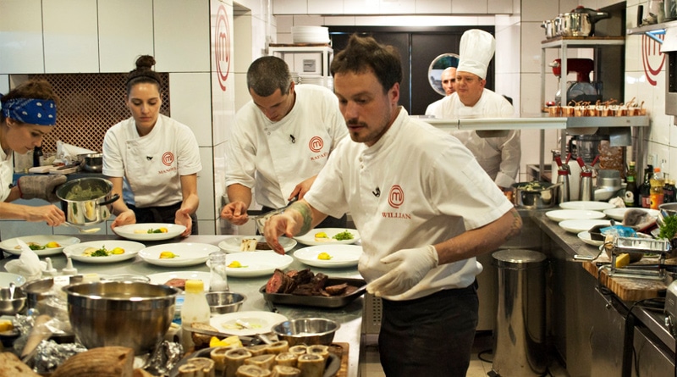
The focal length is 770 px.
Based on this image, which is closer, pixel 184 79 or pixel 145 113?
pixel 145 113

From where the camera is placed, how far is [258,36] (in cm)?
675

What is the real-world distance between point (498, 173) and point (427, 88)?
3.84m

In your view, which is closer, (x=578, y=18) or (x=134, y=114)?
(x=134, y=114)

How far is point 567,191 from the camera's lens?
15.3 ft

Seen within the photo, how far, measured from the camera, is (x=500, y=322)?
448 cm

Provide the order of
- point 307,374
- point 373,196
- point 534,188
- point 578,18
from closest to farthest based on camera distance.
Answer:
1. point 307,374
2. point 373,196
3. point 534,188
4. point 578,18

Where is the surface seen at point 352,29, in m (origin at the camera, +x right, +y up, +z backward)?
(0.15, 1.75, -8.49)

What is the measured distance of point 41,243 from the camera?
332 centimetres

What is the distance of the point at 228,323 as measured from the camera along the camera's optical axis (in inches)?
87.0

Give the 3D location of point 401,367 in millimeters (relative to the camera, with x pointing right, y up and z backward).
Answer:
(194, -550, -2379)

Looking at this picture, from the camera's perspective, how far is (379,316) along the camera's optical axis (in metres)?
4.72

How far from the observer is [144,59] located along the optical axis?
406cm

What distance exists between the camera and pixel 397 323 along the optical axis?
238 cm

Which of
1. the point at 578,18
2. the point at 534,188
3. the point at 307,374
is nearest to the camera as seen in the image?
the point at 307,374

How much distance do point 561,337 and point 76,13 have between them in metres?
3.64

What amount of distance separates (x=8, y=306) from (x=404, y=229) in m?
1.16

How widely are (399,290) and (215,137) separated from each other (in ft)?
10.6

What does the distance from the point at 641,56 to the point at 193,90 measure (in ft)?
9.67

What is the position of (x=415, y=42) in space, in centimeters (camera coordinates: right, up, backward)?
(86, 163, -867)

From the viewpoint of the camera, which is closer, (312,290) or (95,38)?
(312,290)

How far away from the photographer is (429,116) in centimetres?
459

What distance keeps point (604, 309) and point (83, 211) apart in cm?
229
